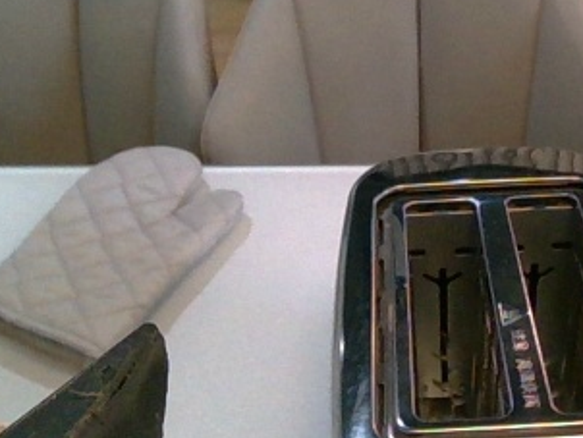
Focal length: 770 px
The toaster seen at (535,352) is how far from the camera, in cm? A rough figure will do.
30
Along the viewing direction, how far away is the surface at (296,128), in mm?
895
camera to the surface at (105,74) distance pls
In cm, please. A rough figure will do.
101
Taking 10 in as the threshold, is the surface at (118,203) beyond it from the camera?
yes
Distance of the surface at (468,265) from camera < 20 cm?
no
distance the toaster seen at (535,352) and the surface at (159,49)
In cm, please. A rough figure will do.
73
